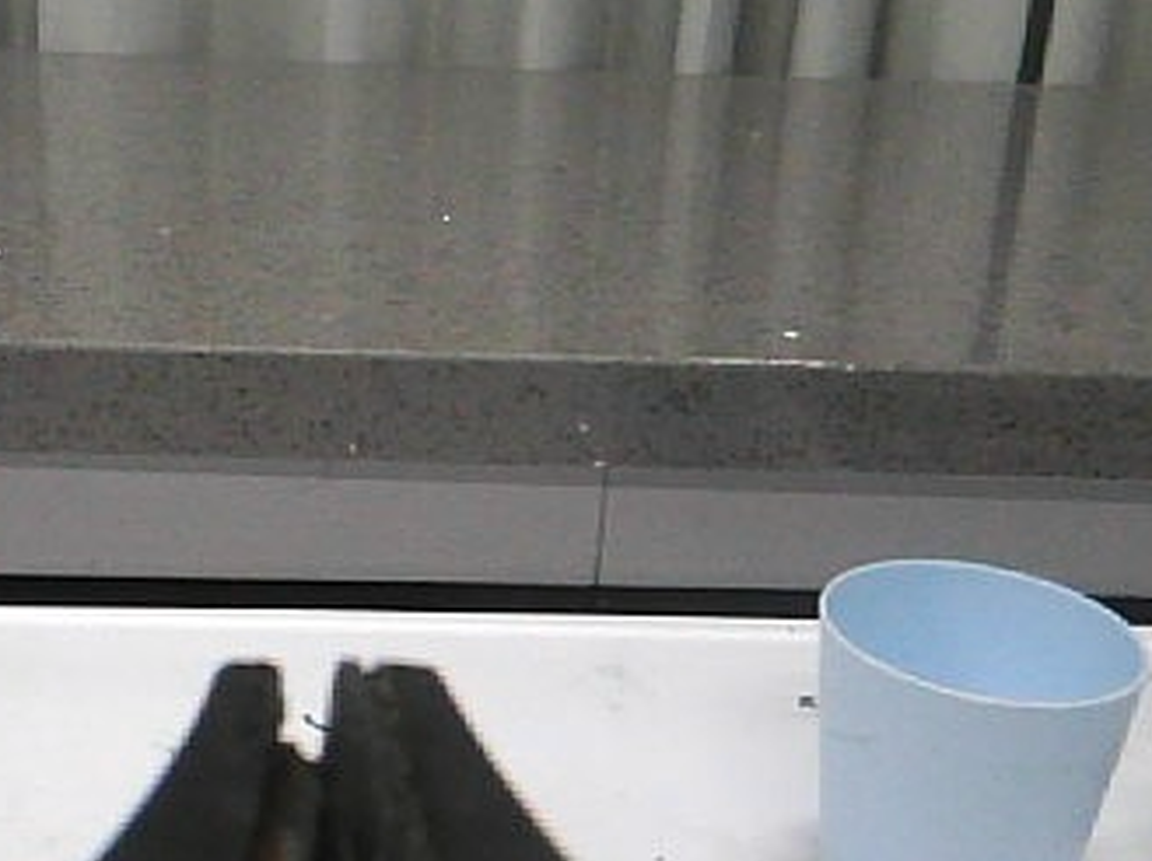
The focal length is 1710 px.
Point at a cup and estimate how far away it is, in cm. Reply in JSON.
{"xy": [968, 838], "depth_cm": 40.5}
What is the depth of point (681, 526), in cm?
60.7
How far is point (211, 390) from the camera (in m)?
0.572
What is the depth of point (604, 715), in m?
0.539
